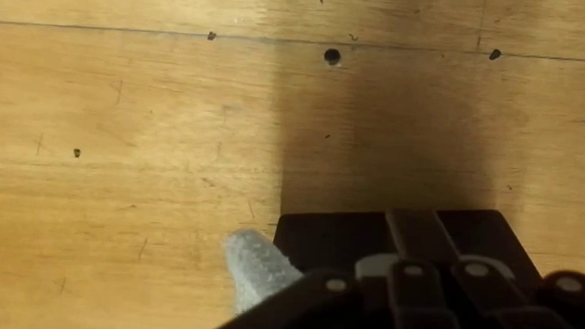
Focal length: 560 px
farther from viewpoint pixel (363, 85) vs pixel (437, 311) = pixel (363, 85)
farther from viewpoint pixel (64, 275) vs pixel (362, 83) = pixel (64, 275)
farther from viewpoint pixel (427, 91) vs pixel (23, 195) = pixel (23, 195)
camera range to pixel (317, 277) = 12.1 centimeters
